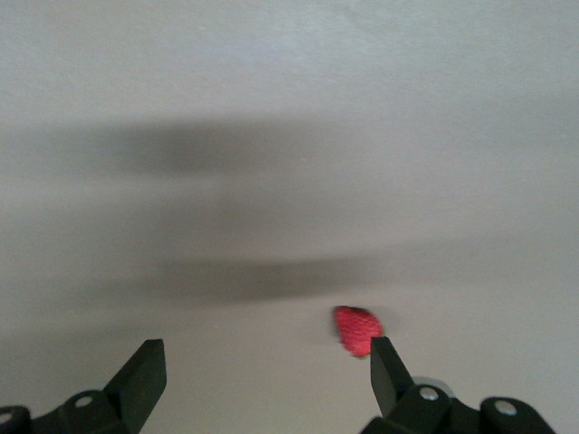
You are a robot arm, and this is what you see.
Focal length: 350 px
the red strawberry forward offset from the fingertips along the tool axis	0.08 meters
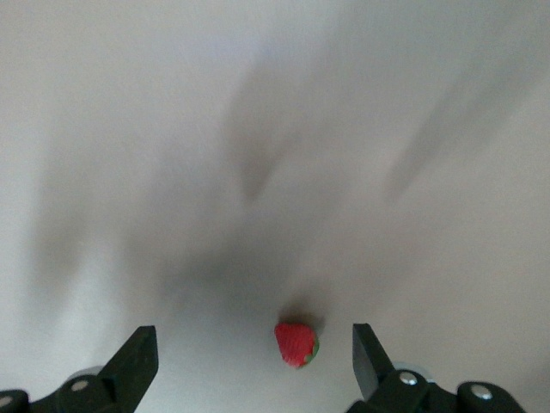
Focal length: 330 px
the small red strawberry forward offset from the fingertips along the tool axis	0.08 meters
